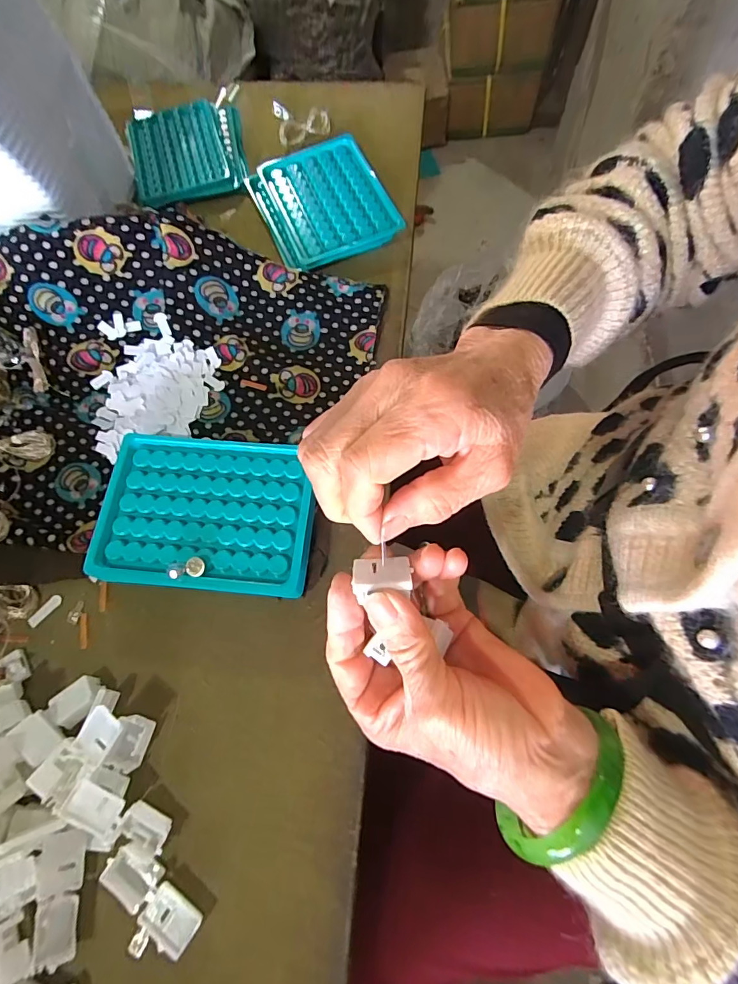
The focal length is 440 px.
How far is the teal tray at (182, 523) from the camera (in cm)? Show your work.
Endpoints: (97, 518), (314, 518)
True span ≈ 14.2 cm
Span in the image = 314 - 97 = 217 px
Depth = focal length * true span / span in the image = 440 * 14.2 / 217 = 28.8 cm
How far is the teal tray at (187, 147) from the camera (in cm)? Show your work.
Endpoints: (131, 159), (242, 141)
True span ≈ 10.8 cm
Span in the image = sqrt((242 - 131)^2 + (159 - 141)^2) = 112 px
Depth = focal length * true span / span in the image = 440 * 10.8 / 112 = 42.4 cm
